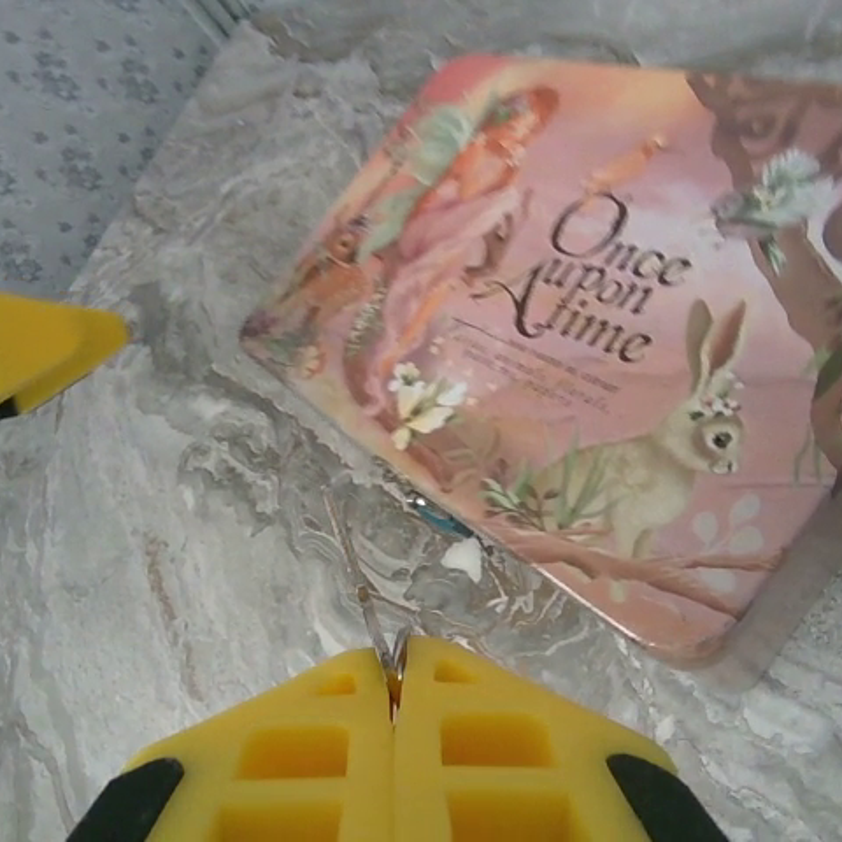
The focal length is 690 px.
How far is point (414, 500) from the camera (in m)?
0.337
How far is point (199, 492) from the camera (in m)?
0.428
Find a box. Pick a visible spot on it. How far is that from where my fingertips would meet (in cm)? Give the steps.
Where the fingertips would meet: at (392, 681), depth ≈ 9.3 cm
Box: at (621, 306), depth ≈ 22.0 cm
Forward = object depth - fingertip depth = 22.0 - 9.3 = 12.7 cm
Right of the fingertips ≈ 7.5 cm
Down from the fingertips ≈ -7.3 cm
Straight-line distance = √(forward² + right² + down²) = √(12.7² + 7.5² + (-7.3)²) = 16.5 cm
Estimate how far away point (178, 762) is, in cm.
6.4
